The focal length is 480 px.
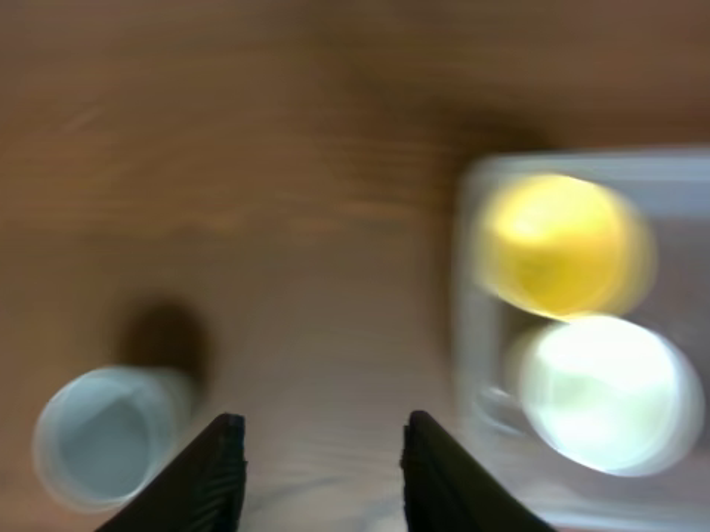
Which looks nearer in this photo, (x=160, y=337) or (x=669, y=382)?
(x=669, y=382)

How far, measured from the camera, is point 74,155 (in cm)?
37.1

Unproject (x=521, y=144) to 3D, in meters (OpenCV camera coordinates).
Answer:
(0.119, -0.088, 0.358)

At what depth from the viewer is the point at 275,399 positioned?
349 mm

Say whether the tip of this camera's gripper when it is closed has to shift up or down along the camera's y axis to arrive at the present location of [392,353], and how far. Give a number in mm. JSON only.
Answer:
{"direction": "down", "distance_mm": 29}

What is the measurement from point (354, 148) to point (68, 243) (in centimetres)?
23.9

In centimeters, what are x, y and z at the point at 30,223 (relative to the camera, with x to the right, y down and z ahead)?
(-26.5, -3.5, 36.8)

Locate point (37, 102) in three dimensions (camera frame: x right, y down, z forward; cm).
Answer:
(-26.4, -13.7, 37.6)

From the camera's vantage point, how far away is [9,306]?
1.190ft

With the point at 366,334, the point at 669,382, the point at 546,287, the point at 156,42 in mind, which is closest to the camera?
the point at 669,382

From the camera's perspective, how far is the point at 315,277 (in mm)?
356

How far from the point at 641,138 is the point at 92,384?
41.0 cm

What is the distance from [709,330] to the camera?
34.2 centimetres

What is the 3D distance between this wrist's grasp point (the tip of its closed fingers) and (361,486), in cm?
27.7

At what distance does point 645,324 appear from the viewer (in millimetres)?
344

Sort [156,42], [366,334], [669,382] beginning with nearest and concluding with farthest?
[669,382], [366,334], [156,42]

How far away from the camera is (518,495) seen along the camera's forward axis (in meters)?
0.338

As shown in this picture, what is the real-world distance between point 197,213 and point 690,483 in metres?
0.391

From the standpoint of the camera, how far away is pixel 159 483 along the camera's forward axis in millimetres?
65

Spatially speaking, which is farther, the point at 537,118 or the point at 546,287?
the point at 537,118

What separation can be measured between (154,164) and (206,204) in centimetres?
5.5

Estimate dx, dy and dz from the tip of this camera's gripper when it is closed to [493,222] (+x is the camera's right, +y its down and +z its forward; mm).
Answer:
(83, -58, 173)

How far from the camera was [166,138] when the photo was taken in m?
0.369

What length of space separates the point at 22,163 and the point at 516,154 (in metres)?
0.391

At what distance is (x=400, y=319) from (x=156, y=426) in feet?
0.615

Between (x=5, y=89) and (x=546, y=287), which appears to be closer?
(x=546, y=287)

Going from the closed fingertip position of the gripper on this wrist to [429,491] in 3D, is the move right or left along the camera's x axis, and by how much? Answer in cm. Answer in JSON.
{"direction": "right", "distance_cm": 1.9}
